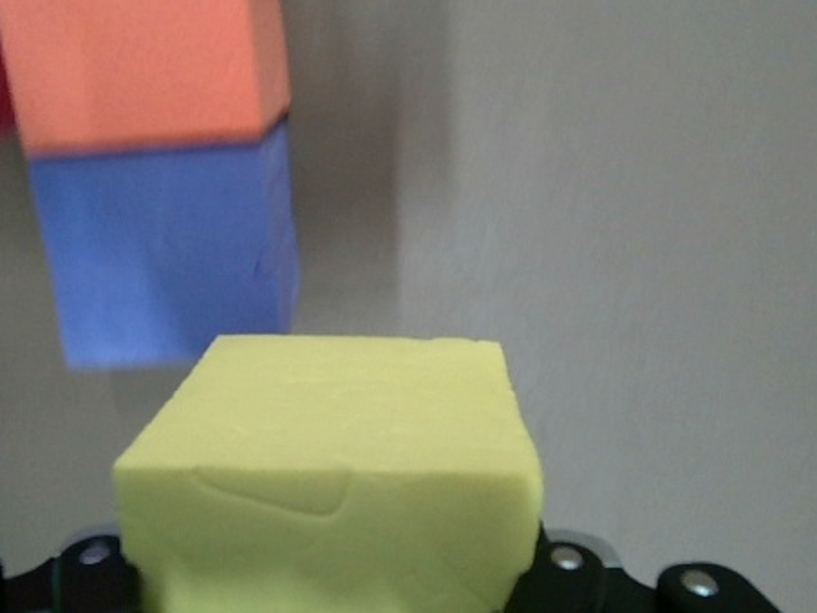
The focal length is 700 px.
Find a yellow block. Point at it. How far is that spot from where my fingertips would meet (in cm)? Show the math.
Where the fingertips would meet: at (352, 511), depth ~ 16.4 cm
Yellow block: at (331, 496), depth ~ 10.3 cm
Forward = object depth - fingertip depth = 10.3 - 16.4 = -6.1 cm
Right of the fingertips ~ 0.1 cm
Down from the fingertips ~ -2.6 cm
Distance = sqrt(forward**2 + right**2 + down**2) = sqrt((-6.1)**2 + 0.1**2 + (-2.6)**2) = 6.6 cm
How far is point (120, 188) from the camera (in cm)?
17.7
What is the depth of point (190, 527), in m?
0.104
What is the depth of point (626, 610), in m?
0.106
